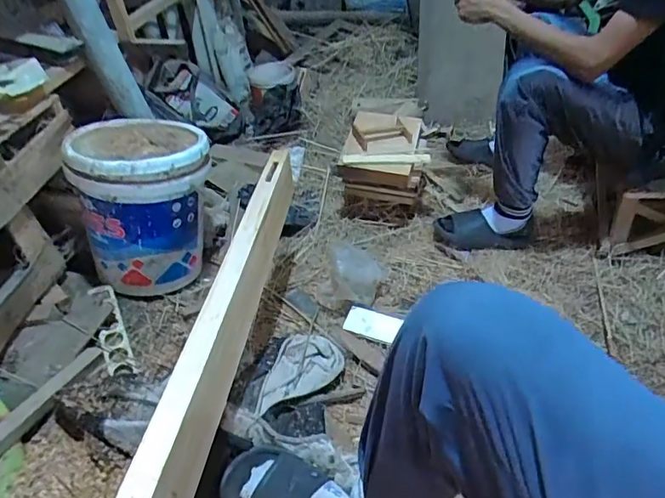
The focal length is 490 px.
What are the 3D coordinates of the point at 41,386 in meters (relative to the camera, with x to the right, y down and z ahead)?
(-0.567, 0.267, 0.946)

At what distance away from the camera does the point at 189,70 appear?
5.065 feet

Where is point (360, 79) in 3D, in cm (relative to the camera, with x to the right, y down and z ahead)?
(10.3, -63.3, 181.3)

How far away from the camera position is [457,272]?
1.21m

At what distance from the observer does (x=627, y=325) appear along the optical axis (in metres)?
1.07

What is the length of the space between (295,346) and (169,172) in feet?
1.44

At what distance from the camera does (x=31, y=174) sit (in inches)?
38.64

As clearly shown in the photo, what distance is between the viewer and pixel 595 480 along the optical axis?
1.186ft

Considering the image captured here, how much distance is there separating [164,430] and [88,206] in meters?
0.61

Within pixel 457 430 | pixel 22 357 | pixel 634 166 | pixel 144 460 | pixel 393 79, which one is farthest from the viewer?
pixel 393 79

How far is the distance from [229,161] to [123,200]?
533 mm

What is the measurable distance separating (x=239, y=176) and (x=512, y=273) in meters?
0.82

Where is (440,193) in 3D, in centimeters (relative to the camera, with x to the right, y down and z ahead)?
(31.2, -16.2, 140.9)

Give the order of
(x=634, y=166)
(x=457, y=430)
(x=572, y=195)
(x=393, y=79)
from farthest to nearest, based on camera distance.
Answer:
(x=393, y=79)
(x=572, y=195)
(x=634, y=166)
(x=457, y=430)

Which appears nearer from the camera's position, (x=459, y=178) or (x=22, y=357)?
(x=22, y=357)

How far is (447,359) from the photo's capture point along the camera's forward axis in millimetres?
404

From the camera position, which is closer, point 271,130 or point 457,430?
point 457,430

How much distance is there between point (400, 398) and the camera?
1.585 ft

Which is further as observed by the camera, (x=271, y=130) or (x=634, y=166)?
(x=271, y=130)

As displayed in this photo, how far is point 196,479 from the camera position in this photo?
25.25 inches

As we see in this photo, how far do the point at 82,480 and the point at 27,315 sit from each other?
17.54 inches

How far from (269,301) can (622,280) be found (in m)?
0.83

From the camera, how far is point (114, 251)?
1067 mm
